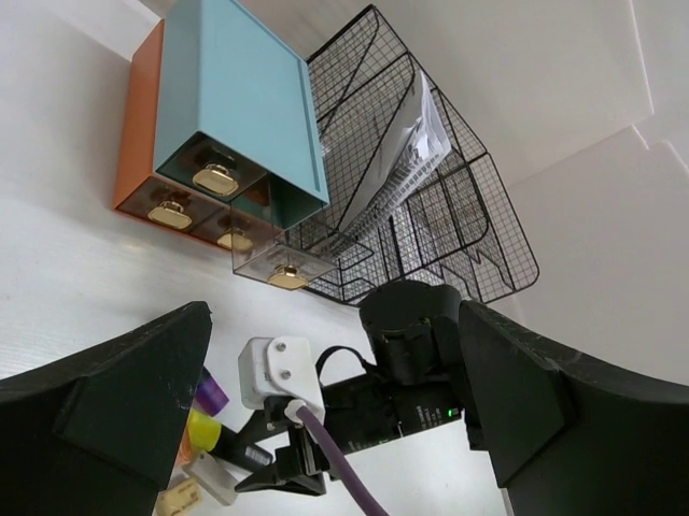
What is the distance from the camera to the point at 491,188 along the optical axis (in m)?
1.028

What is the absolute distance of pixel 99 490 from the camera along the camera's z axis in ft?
0.279

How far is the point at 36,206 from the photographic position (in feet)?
1.160

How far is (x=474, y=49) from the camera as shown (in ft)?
2.344

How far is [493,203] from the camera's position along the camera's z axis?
1.060 meters

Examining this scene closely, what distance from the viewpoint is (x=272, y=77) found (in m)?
0.469

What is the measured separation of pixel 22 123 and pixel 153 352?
388 millimetres

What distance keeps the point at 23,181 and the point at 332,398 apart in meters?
0.318

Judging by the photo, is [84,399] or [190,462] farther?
[190,462]

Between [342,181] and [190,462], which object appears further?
[342,181]

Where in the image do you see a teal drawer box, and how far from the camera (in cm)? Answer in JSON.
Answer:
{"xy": [242, 97], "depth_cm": 40.5}

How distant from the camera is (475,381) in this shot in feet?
0.434

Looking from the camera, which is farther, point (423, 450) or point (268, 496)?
point (423, 450)

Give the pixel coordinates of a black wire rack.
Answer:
(452,226)

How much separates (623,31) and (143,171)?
0.814 meters

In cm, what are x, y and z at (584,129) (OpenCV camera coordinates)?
(51.6, -29.4, 90.9)

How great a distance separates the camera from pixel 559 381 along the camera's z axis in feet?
0.263

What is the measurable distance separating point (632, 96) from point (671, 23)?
0.484 feet

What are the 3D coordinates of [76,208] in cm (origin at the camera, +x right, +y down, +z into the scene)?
(-24.7, -5.1, 38.1)
